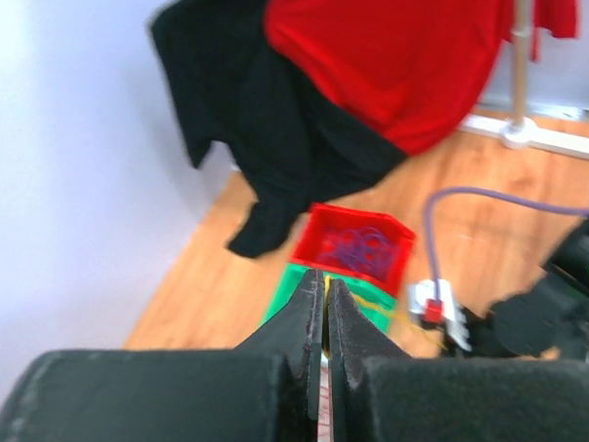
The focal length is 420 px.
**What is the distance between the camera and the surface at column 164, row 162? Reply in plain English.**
In camera coordinates, the surface at column 164, row 162 has a depth of 81.1 centimetres.

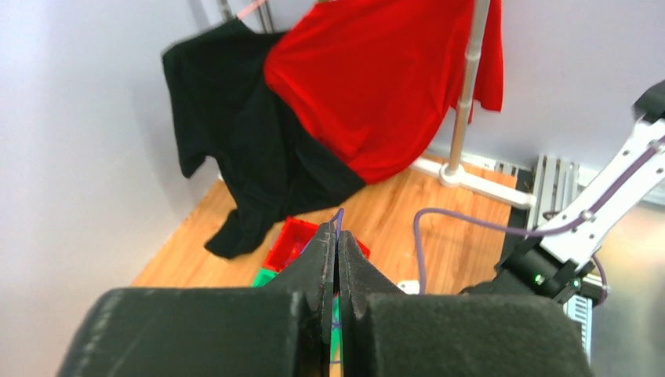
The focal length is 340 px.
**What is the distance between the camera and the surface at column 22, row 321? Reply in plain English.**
In camera coordinates, the surface at column 22, row 321 has a depth of 55.8 centimetres.

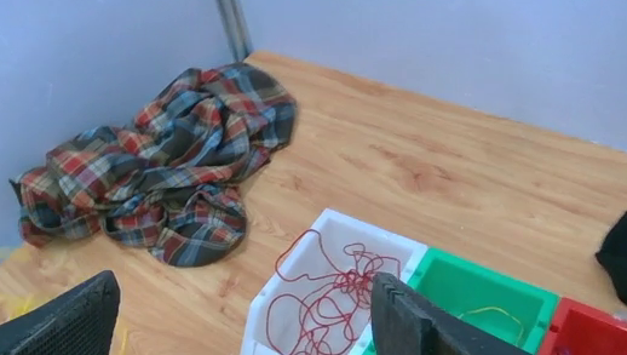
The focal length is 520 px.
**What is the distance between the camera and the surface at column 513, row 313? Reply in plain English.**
In camera coordinates, the surface at column 513, row 313 has a depth of 49.9 centimetres.

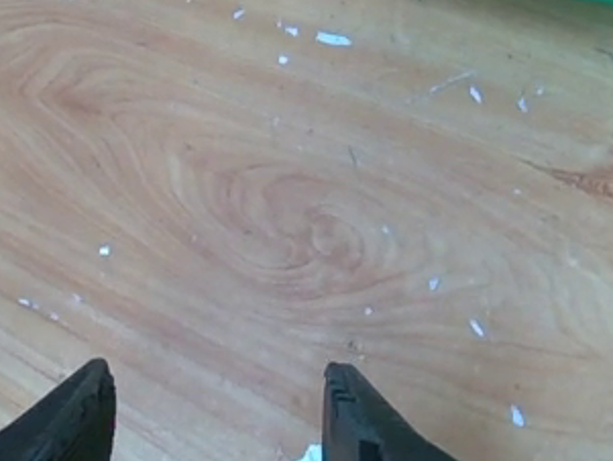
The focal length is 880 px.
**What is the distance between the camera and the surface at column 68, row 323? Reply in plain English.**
In camera coordinates, the surface at column 68, row 323 has a depth of 22.4 centimetres.

